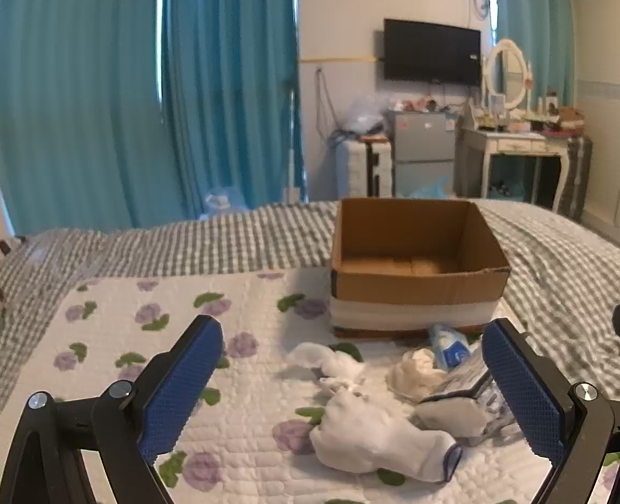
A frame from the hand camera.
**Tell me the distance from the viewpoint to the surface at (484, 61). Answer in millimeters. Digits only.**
1821

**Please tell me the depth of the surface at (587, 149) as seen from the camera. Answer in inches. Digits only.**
67.8

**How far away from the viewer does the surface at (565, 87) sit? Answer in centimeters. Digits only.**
184.3

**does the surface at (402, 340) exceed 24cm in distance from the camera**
yes

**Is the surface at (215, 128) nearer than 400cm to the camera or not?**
yes

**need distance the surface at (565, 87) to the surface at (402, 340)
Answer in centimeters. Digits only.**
279.0

